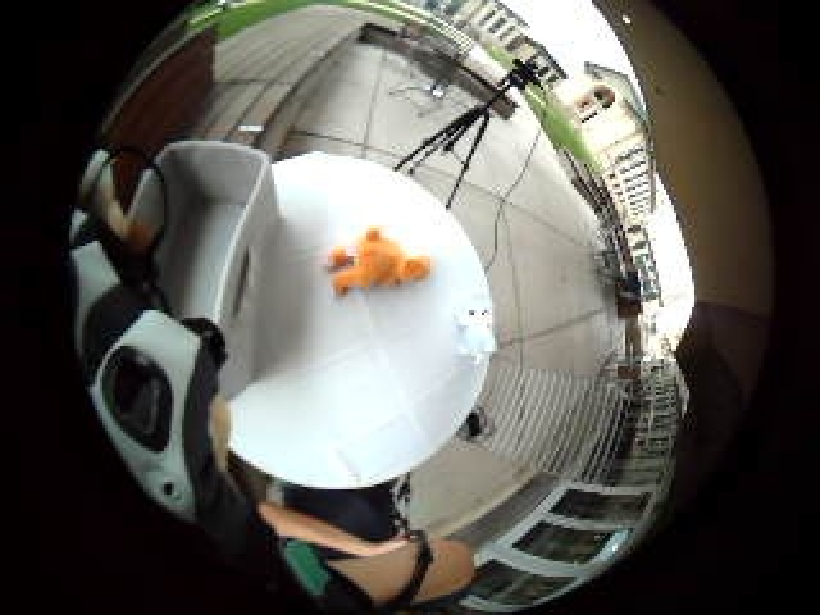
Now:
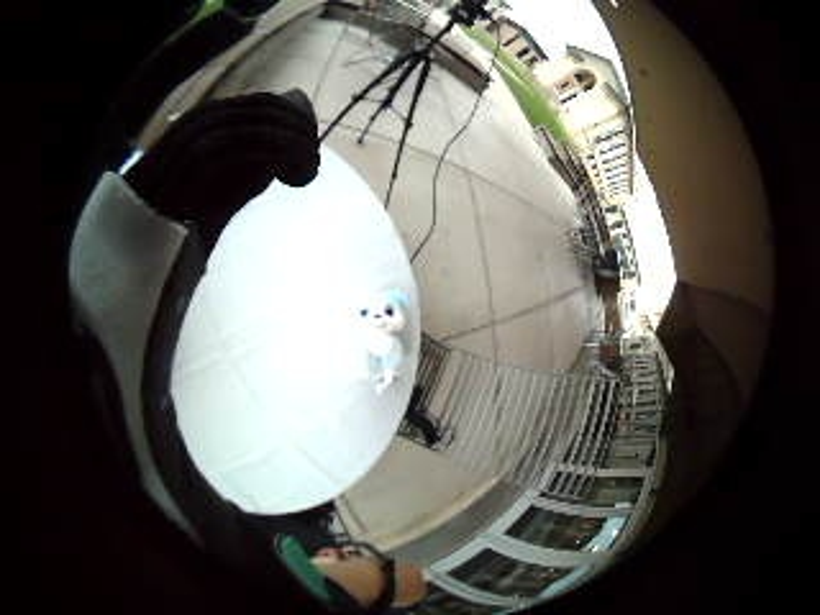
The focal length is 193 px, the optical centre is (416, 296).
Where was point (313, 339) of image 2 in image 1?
[433, 333]
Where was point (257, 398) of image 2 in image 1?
[392, 374]
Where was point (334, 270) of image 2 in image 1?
[445, 289]
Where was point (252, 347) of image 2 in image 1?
[395, 337]
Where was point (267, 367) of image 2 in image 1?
[403, 351]
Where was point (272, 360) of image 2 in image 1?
[407, 346]
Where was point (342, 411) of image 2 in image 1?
[444, 385]
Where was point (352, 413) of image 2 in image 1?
[449, 387]
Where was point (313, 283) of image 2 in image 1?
[434, 297]
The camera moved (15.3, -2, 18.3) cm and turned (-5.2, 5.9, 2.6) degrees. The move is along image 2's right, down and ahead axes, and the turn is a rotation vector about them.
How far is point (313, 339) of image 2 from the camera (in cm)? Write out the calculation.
Match in image 1: (433, 333)
Lens distortion: too large to triangulate
Depth by eye: about 27.2 cm
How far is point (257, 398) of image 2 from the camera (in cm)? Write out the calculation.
Match in image 1: (392, 374)
Lens distortion: too large to triangulate
Depth by eye: about 21.2 cm
